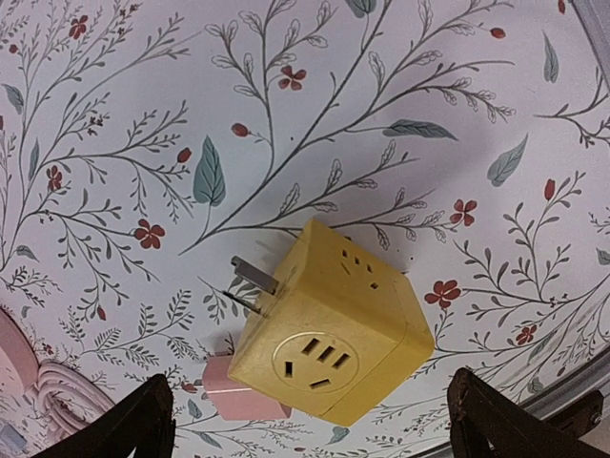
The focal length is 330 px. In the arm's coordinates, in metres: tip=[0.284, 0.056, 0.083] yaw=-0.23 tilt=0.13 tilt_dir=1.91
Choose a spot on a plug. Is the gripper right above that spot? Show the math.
Plug: at (335, 334)
Spot straight below the gripper: (313, 361)
Error right in the image ≈ 0.008 m
Error up in the image ≈ 0.013 m
Image right, in the arm's axes = (cos(yaw), sin(yaw)) = (cos(-0.23), sin(-0.23)) = (0.974, -0.228)
Image up, in the arm's axes = (-sin(yaw), cos(yaw)) = (0.228, 0.974)
Move = error right * image right + error up * image up = 0.008 * (0.974, -0.228) + 0.013 * (0.228, 0.974) = (0.011, 0.011) m
New position = tip + move = (0.284, 0.056) + (0.011, 0.011) = (0.295, 0.067) m
Distance to move = sqrt(0.011^2 + 0.011^2) = 0.016 m
Lined up (within 0.02 m)? 0.016 < 0.02, so yes
